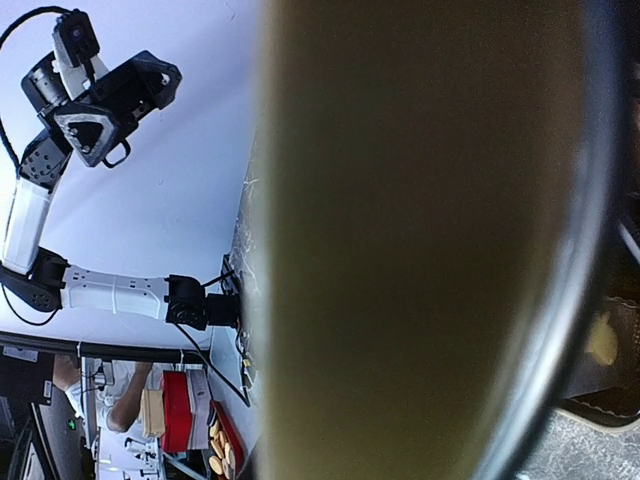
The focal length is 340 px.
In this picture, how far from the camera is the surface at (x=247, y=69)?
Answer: 72.4 cm
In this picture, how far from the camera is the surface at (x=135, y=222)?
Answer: 72.0 cm
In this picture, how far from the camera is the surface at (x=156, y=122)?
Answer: 67.7 cm
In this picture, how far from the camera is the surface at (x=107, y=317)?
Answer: 72.8 cm
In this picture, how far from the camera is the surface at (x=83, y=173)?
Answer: 63.5 cm
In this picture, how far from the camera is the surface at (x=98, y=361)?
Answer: 89.6 cm
